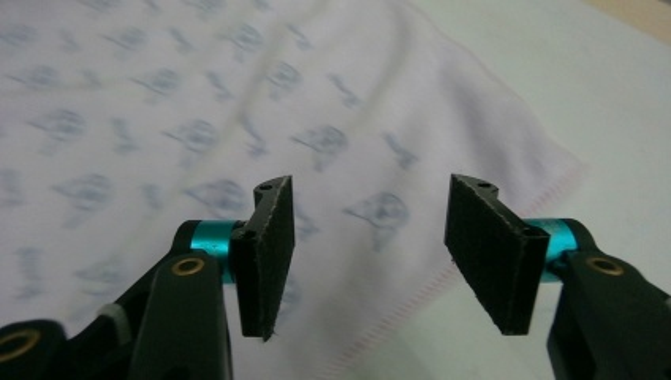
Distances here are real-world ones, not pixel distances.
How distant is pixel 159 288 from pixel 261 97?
0.520 ft

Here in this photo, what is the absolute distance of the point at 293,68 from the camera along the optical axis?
0.695ft

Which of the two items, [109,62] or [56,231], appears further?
[109,62]

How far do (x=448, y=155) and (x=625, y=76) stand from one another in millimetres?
127

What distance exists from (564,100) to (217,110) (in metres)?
0.199

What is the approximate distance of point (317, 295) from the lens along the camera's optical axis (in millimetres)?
147

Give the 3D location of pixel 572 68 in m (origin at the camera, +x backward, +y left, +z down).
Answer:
(-0.207, -0.144, -0.073)

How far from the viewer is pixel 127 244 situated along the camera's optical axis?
0.161m

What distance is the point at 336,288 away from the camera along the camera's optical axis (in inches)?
5.82

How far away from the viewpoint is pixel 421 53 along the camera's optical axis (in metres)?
0.214

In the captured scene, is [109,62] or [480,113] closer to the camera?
[480,113]

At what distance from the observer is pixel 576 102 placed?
194mm

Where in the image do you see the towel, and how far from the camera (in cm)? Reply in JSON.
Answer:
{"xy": [197, 103], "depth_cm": 20.1}

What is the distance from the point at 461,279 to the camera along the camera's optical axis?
5.85 inches

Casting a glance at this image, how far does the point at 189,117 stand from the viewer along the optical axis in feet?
0.644

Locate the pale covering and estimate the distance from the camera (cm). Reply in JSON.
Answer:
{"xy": [570, 79], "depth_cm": 20.2}

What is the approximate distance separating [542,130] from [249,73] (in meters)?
0.171

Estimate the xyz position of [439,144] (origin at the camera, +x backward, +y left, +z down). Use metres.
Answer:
(-0.181, -0.055, -0.024)

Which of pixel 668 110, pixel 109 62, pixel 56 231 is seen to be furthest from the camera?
pixel 109 62
